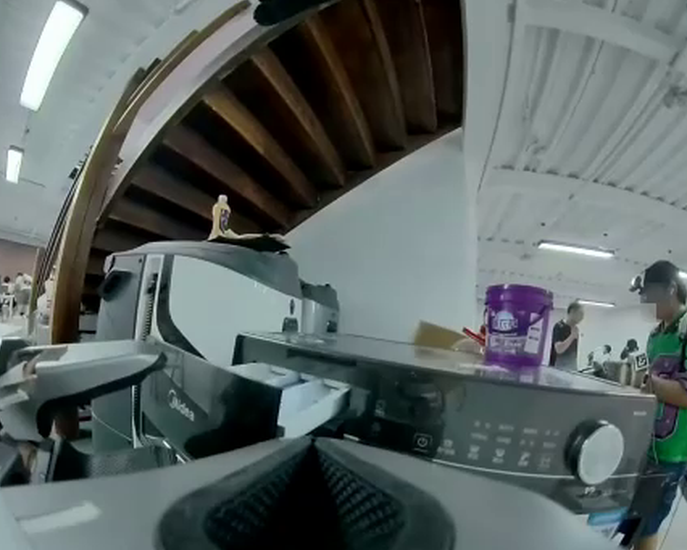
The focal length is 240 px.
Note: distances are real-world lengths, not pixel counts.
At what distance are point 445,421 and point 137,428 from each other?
2.452 ft

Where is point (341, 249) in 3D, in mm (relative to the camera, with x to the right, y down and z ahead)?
(-17, -193, 1820)

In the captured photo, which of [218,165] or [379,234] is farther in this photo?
[379,234]

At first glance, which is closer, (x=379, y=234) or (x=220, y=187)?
(x=220, y=187)

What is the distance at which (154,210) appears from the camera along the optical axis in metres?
1.267

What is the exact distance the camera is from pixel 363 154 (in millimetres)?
1705

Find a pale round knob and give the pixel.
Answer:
(594,455)

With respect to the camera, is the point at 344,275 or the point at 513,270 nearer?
the point at 344,275

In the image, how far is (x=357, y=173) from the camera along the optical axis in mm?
1894

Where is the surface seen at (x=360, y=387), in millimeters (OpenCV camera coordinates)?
(20, 121, 245)

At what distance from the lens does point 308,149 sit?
1.473 m

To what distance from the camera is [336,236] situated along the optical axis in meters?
1.853

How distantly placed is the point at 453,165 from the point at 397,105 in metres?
0.627

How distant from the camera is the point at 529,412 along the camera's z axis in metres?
0.186

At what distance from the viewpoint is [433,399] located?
0.218 metres

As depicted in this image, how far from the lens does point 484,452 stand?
0.613 feet

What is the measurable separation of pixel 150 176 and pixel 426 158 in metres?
1.837

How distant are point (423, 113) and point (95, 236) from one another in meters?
2.262
